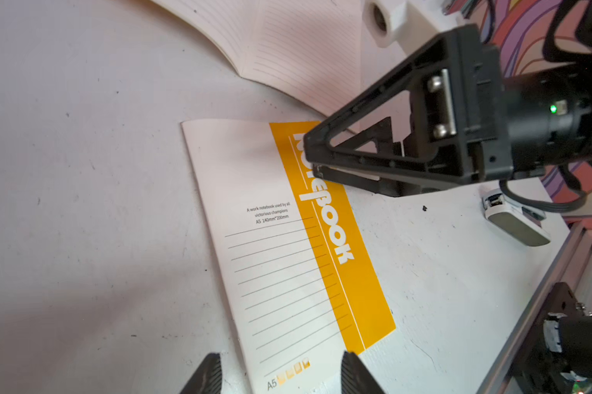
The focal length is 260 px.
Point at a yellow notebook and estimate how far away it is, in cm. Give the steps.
Position in the image: (276, 273)
Endpoints: (260, 123), (328, 379)
Size in pixels = sqrt((328 - 260)^2 + (379 - 123)^2) = 265 px
Real size ≈ 20.4 cm
Distance = focal length * real size / size in pixels = 260 * 20.4 / 265 = 20.0 cm
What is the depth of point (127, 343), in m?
0.148
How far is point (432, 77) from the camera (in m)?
0.128
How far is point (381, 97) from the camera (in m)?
0.136
